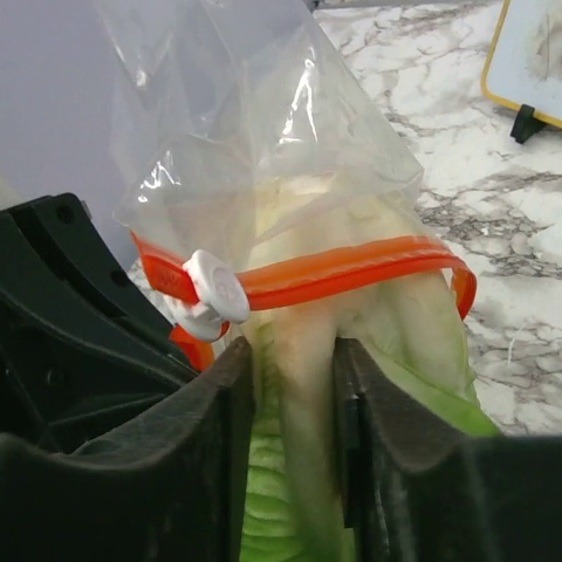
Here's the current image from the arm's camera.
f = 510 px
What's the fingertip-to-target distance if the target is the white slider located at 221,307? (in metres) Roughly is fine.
The fingertips are 0.04 metres from the white slider located at 221,307.

